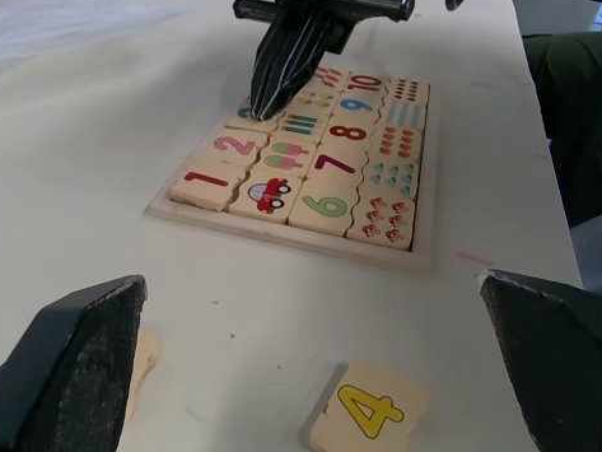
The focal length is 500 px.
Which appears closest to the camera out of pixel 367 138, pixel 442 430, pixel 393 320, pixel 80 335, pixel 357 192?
pixel 80 335

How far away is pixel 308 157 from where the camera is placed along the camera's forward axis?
0.268m

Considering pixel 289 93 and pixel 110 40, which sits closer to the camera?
pixel 289 93

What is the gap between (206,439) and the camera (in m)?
0.148

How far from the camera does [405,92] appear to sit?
344 mm

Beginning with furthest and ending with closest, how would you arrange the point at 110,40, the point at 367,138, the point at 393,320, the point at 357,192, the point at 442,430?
1. the point at 110,40
2. the point at 367,138
3. the point at 357,192
4. the point at 393,320
5. the point at 442,430

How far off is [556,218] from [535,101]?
0.464 feet

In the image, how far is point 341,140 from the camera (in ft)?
0.934

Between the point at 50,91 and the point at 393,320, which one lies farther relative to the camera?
the point at 50,91

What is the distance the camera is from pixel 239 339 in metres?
0.178

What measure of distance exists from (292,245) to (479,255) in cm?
8.3

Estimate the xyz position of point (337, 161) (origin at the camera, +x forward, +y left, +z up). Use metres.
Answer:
(0.267, -0.019, 0.034)

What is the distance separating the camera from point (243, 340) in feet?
0.584

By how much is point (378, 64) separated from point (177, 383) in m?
0.310

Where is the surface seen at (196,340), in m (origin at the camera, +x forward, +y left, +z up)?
(0.176, 0.037, -0.041)

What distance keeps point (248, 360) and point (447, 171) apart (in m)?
0.165

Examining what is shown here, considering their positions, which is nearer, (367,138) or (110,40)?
(367,138)

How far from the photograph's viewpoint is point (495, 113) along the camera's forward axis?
1.122 feet

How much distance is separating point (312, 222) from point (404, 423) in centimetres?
9.7

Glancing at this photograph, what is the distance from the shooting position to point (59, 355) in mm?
62

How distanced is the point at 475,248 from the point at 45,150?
224 mm

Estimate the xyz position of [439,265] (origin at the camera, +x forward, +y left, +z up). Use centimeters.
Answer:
(21.9, -5.9, -1.7)

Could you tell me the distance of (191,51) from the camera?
15.27 inches
